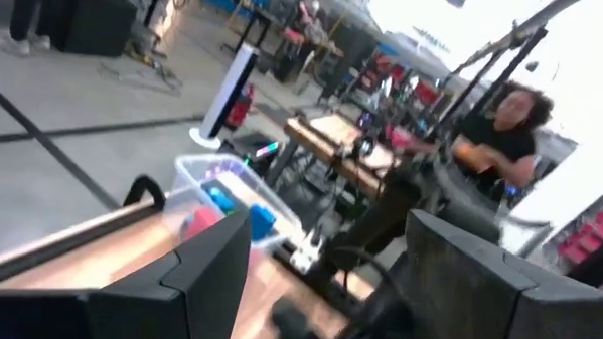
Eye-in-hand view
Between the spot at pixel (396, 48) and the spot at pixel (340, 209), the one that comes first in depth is the spot at pixel (340, 209).
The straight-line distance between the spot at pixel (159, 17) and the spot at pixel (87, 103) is 7.4 ft.
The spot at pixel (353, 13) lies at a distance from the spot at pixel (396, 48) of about 2.7 ft.
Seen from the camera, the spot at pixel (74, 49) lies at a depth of 9.7 ft.
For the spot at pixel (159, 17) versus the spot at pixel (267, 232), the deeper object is the spot at pixel (159, 17).
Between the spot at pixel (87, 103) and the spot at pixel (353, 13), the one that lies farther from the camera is the spot at pixel (353, 13).
